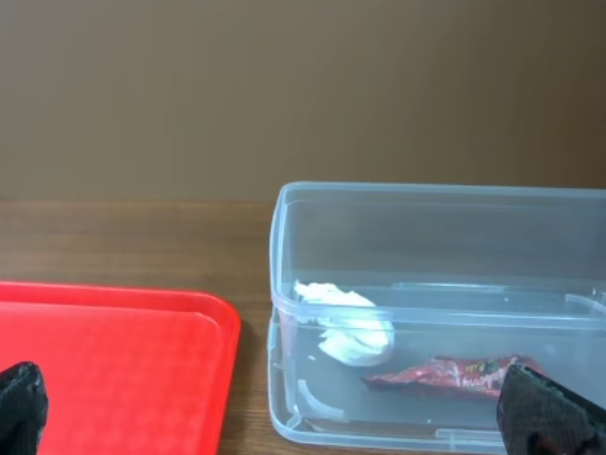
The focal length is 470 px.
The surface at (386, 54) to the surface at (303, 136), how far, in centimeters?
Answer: Looks like 13.8 cm.
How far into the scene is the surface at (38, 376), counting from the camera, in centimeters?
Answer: Looks like 9.1 cm.
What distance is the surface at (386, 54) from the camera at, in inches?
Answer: Somewhere near 21.9 in.
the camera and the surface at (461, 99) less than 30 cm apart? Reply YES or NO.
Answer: NO.
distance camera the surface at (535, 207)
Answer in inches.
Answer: It's 16.6 in away.
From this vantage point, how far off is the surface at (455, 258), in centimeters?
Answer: 45.0 cm.
